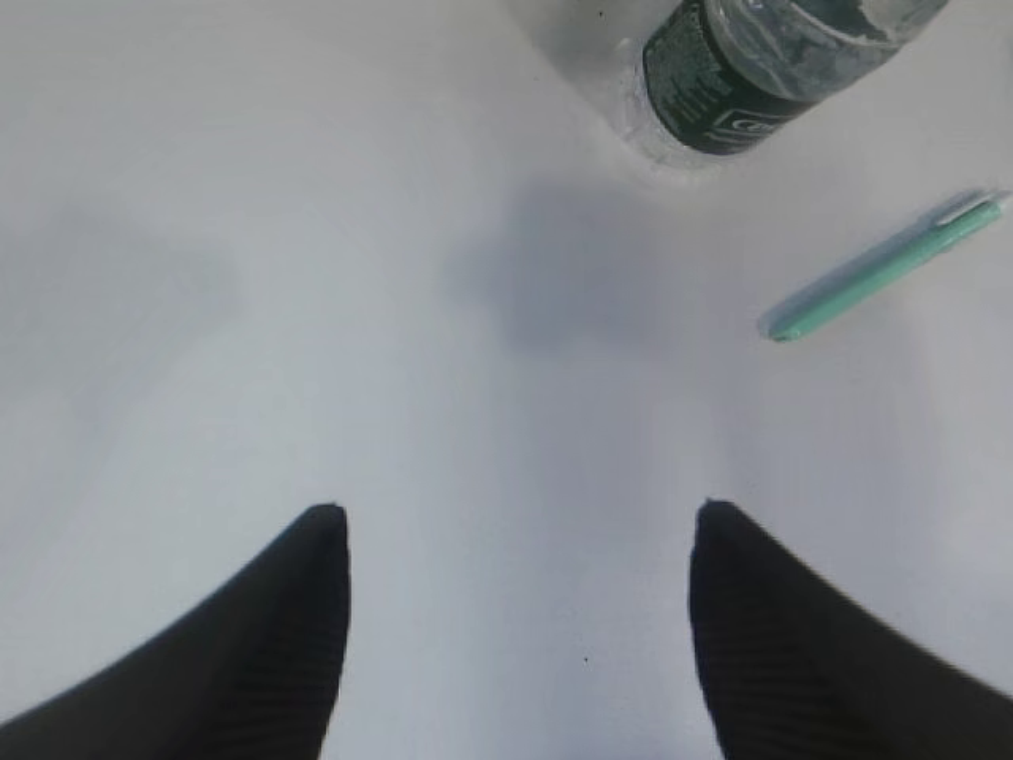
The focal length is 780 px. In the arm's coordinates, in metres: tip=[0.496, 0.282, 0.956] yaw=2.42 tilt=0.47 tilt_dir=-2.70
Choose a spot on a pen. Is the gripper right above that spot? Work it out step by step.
Pen: pixel (975, 214)
Where the gripper would land: (420, 466)
Error right in the picture ≈ 0.236 m
Error up in the picture ≈ 0.109 m
Picture right, in the arm's axes = (cos(yaw), sin(yaw)) = (cos(2.42), sin(2.42)) = (-0.751, 0.661)
Picture up, in the arm's axes = (-sin(yaw), cos(yaw)) = (-0.661, -0.751)
Move = error right · picture right + error up · picture up = 0.236 · (-0.751, 0.661) + 0.109 · (-0.661, -0.751) = (-0.249, 0.074) m
Target = tip + move = (0.496, 0.282) + (-0.249, 0.074) = (0.247, 0.356) m
Distance to move = √((-0.249)² + 0.074²) = 0.260 m
Lined up (within 0.02 m)? 0.260 ≥ 0.02, so no
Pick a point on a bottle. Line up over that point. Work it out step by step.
Bottle: pixel (733, 67)
Where the gripper would land: (420, 466)
Error right in the picture ≈ 0.088 m
Error up in the picture ≈ 0.130 m
Picture right, in the arm's axes = (cos(yaw), sin(yaw)) = (cos(2.42), sin(2.42)) = (-0.751, 0.661)
Picture up, in the arm's axes = (-sin(yaw), cos(yaw)) = (-0.661, -0.751)
Move = error right · picture right + error up · picture up = 0.088 · (-0.751, 0.661) + 0.130 · (-0.661, -0.751) = (-0.152, -0.039) m
Target = tip + move = (0.496, 0.282) + (-0.152, -0.039) = (0.344, 0.243) m
Distance to move = √((-0.152)² + (-0.039)²) = 0.157 m
Lined up before moving (within 0.02 m)? 0.157 ≥ 0.02, so no
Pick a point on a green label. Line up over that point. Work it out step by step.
Green label: pixel (705, 102)
Where the gripper would land: (420, 466)
Error right in the picture ≈ 0.088 m
Error up in the picture ≈ 0.127 m
Picture right, in the arm's axes = (cos(yaw), sin(yaw)) = (cos(2.42), sin(2.42)) = (-0.751, 0.661)
Picture up, in the arm's axes = (-sin(yaw), cos(yaw)) = (-0.661, -0.751)
Move = error right · picture right + error up · picture up = 0.088 · (-0.751, 0.661) + 0.127 · (-0.661, -0.751) = (-0.150, -0.037) m
Target = tip + move = (0.496, 0.282) + (-0.150, -0.037) = (0.346, 0.245) m
Distance to move = √((-0.150)² + (-0.037)²) = 0.154 m
Lined up before moving (within 0.02 m)? 0.154 ≥ 0.02, so no
